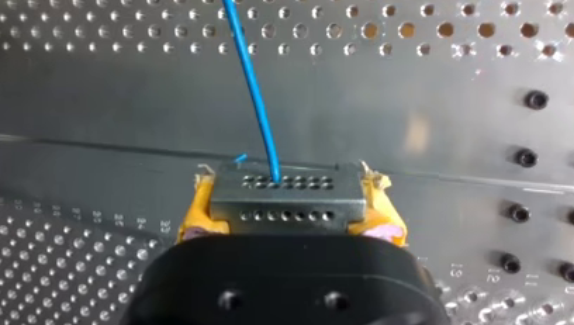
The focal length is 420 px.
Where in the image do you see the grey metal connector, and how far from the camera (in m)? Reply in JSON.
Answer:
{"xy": [284, 196], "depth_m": 0.118}

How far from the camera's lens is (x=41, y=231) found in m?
0.35

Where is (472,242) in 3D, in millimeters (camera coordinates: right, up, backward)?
(108, -47, -246)

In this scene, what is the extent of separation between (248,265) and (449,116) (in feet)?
0.66

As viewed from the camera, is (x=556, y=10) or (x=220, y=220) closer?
(x=220, y=220)

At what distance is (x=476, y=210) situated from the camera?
0.24 m

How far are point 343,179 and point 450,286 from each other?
0.17 meters

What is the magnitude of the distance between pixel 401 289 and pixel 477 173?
190mm

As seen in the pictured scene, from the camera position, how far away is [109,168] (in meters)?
0.32

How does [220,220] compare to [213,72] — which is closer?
[220,220]

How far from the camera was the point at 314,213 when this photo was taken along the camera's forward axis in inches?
4.65

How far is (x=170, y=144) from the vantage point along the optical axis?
0.30m

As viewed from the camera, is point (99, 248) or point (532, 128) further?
point (99, 248)

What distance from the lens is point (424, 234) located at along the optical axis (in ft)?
0.83

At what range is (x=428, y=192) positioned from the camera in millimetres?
252

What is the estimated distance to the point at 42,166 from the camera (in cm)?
33.8

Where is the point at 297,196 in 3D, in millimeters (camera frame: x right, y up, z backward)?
(3, -9, -118)

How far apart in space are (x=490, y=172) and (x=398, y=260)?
0.18 meters

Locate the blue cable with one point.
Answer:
[252, 82]
